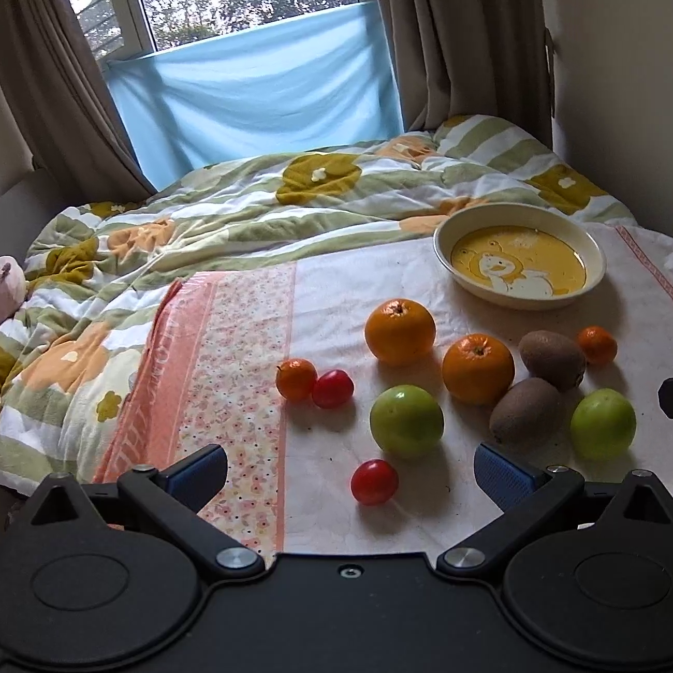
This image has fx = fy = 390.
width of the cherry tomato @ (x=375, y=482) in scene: 3 cm
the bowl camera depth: 45 cm
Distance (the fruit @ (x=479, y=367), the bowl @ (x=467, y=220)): 25 cm
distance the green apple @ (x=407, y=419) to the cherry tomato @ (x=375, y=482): 5 cm
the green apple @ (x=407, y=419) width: 5 cm
